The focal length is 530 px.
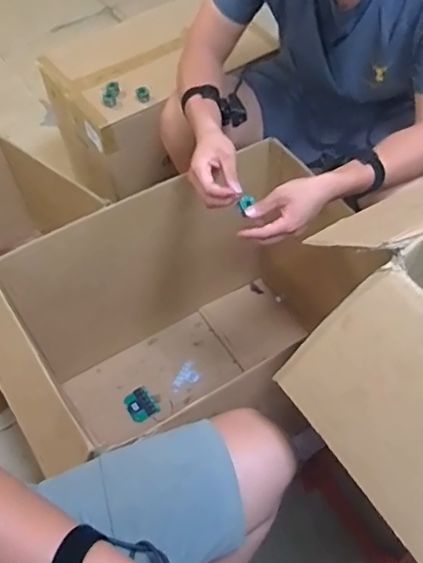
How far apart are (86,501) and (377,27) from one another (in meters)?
0.934

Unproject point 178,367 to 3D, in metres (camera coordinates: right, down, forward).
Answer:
(-0.089, 0.240, 1.436)

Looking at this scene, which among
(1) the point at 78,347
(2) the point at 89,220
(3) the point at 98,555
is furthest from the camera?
(1) the point at 78,347

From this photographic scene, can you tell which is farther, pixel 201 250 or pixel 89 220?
pixel 201 250

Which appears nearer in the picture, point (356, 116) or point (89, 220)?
point (89, 220)

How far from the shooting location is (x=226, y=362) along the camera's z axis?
142.6cm

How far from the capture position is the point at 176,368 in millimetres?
1435

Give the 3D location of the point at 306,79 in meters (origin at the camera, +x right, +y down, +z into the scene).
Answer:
(0.210, -0.433, 1.241)

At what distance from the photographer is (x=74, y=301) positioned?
1.246 metres

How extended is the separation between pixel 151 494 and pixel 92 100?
117.9cm

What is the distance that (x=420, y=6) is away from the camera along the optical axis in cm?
97.1

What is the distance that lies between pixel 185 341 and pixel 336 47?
0.797 metres

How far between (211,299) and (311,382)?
1.012 m

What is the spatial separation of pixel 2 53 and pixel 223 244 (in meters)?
1.737

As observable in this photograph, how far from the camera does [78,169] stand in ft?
5.357

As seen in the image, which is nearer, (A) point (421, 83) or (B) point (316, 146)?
(A) point (421, 83)

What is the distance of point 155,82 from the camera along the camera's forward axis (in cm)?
155.1

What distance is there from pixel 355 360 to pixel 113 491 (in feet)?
0.974

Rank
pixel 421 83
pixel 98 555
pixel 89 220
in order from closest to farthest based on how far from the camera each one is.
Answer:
pixel 98 555 < pixel 421 83 < pixel 89 220

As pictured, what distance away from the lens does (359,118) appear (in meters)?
1.241

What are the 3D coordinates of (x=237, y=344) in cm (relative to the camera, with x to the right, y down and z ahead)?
(7.3, 18.0, 146.4)

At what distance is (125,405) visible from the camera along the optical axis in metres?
1.351

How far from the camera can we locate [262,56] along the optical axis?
1493 mm
